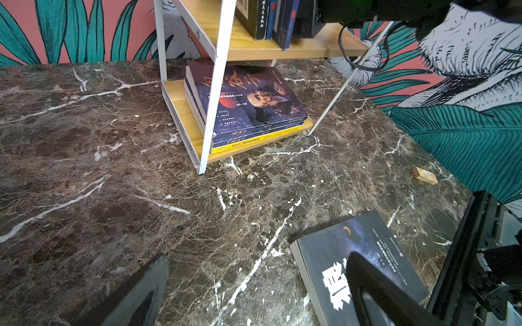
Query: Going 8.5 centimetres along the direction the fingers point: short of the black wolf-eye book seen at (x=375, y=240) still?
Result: yes
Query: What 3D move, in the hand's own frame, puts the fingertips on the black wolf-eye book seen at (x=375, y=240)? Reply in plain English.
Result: The hand-frame displacement from the fingertips to the black wolf-eye book seen at (x=375, y=240) is 22.6 centimetres to the right, 19.3 centimetres down and 17.5 centimetres forward.
